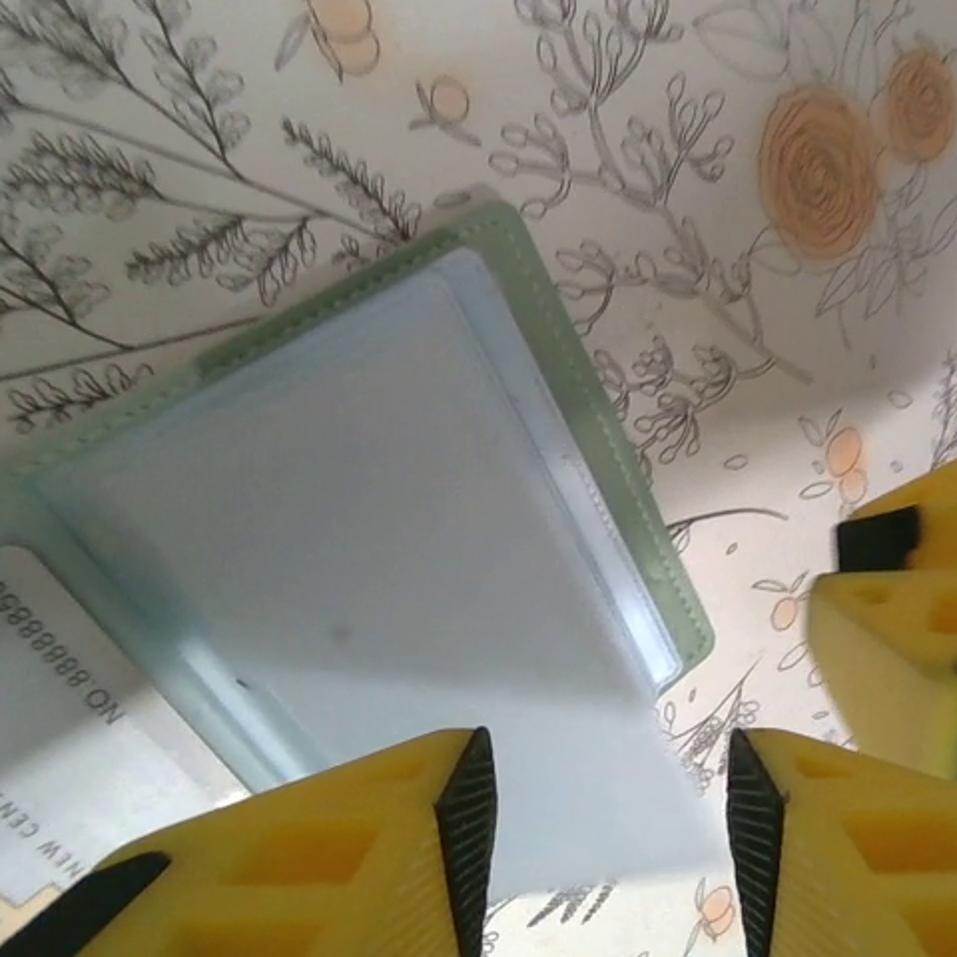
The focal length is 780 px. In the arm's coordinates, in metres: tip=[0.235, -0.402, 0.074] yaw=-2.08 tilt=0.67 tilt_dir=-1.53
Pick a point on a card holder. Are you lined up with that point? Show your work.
Card holder: at (451, 499)
Spot straight below the gripper: (449, 651)
Gap right in the image ≈ 0.002 m
Gap up in the image ≈ 0.027 m
Image right, in the arm's axes = (cos(yaw), sin(yaw)) = (cos(-2.08), sin(-2.08)) = (-0.487, -0.873)
Image up, in the arm's axes = (-sin(yaw), cos(yaw)) = (0.873, -0.487)
Move = gap right · image right + gap up · image up = 0.002 · (-0.487, -0.873) + 0.027 · (0.873, -0.487) = (0.023, -0.015) m
Goal = tip + move = (0.235, -0.402) + (0.023, -0.015) = (0.258, -0.417) m
Length of the move = √(0.023² + (-0.015)²) = 0.027 m
Lined up (within 0.02 m)? 0.027 ≥ 0.02, so no
